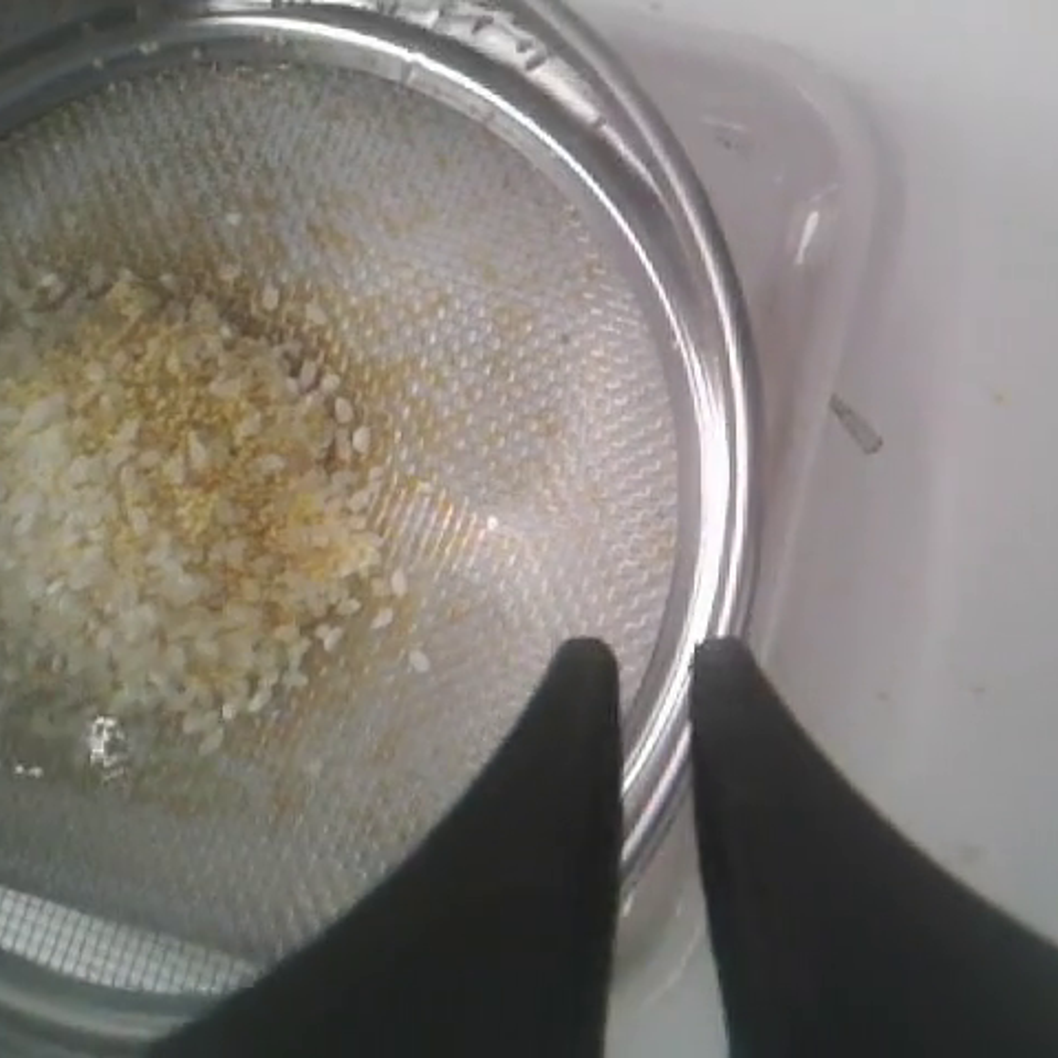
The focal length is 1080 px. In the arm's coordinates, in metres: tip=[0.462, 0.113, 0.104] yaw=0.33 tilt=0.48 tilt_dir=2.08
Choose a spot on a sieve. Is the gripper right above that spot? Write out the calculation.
Sieve: pixel (452, 177)
Where the gripper would land: (661, 720)
Offset right in the image ~ -0.044 m
Offset up in the image ~ 0.103 m
Image right, in the arm's axes = (cos(yaw), sin(yaw)) = (cos(0.33), sin(0.33)) = (0.946, 0.324)
Image up, in the arm's axes = (-sin(yaw), cos(yaw)) = (-0.324, 0.946)
Move = offset right * image right + offset up * image up = -0.044 * (0.946, 0.324) + 0.103 * (-0.324, 0.946) = (-0.075, 0.083) m
Target = tip + move = (0.462, 0.113) + (-0.075, 0.083) = (0.387, 0.196) m
Length of the move = sqrt((-0.075)**2 + 0.083**2) = 0.112 m
Lined up (within 0.02 m)? 0.112 >= 0.02, so no
